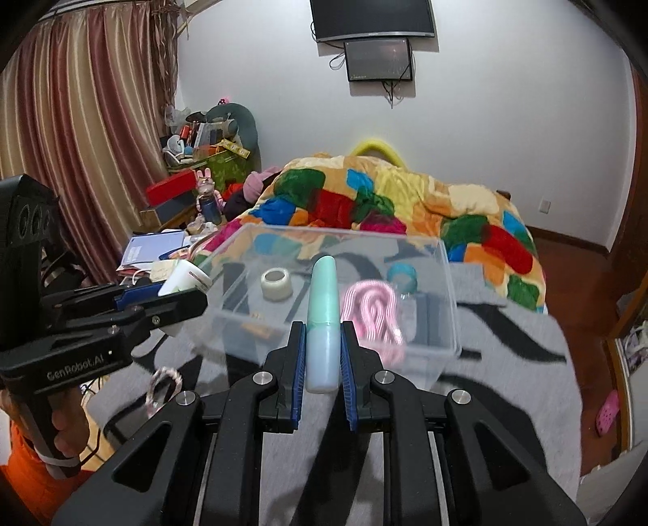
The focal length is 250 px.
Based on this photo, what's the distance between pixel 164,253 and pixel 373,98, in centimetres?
144.9 cm
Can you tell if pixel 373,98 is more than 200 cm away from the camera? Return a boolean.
false
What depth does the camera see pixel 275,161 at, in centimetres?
180.1 cm
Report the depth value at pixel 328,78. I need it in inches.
50.5 in
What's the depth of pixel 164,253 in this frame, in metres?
0.784 m
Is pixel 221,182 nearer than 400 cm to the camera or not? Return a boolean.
true
